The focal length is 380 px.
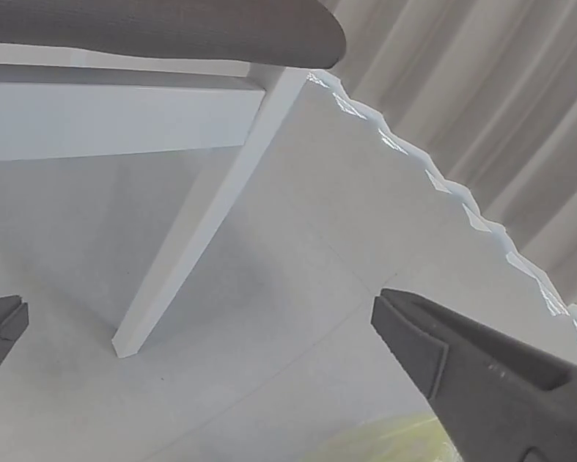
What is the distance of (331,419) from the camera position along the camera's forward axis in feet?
1.87

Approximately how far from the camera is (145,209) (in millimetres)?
628

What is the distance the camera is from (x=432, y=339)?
0.09 meters

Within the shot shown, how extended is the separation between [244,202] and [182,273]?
44.5 centimetres

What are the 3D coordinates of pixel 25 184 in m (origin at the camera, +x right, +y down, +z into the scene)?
(-0.413, -0.053, 0.514)

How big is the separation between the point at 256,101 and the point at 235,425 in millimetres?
428

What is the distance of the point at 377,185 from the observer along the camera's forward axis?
3.677 ft

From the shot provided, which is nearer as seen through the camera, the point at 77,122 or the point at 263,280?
the point at 77,122

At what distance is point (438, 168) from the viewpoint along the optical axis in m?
1.37

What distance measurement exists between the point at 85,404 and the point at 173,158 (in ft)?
1.62

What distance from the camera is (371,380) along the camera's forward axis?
652mm

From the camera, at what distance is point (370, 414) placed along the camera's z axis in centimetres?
60.7

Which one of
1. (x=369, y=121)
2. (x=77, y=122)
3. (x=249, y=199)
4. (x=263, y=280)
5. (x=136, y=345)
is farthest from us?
(x=369, y=121)

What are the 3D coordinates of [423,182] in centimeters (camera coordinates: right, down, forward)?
(45.8, -14.6, 130.4)

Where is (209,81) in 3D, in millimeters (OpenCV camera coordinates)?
(-41, -79, 192)

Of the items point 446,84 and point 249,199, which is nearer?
point 249,199

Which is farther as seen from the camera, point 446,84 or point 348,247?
point 446,84

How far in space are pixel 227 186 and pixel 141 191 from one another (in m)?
0.43

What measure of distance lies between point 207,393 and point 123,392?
10.8 cm

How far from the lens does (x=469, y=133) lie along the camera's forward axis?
1.26 m

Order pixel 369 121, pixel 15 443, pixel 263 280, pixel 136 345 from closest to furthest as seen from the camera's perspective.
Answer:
pixel 15 443 → pixel 136 345 → pixel 263 280 → pixel 369 121

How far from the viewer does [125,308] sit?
503mm

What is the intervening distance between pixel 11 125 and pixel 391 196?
42.32 inches
